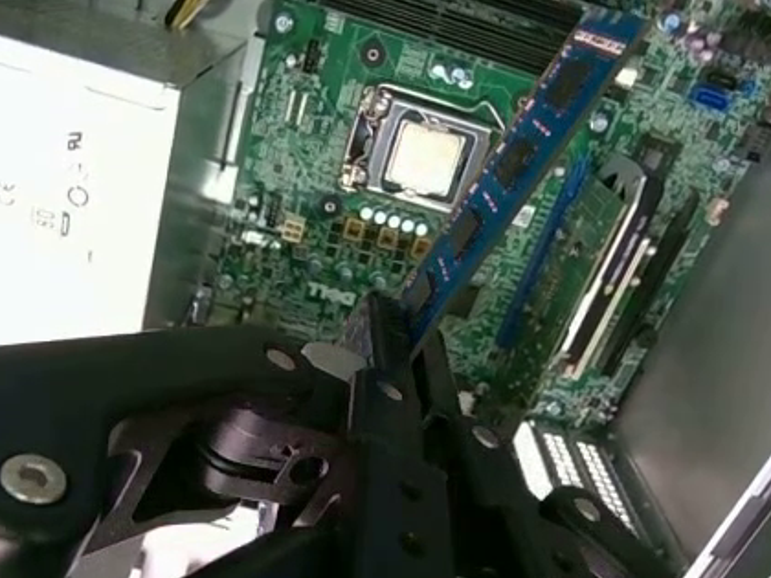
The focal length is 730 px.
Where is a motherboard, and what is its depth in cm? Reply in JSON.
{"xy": [402, 65], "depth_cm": 33.7}
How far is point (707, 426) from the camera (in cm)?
34.4
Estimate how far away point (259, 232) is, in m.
0.381
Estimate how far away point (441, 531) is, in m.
0.091
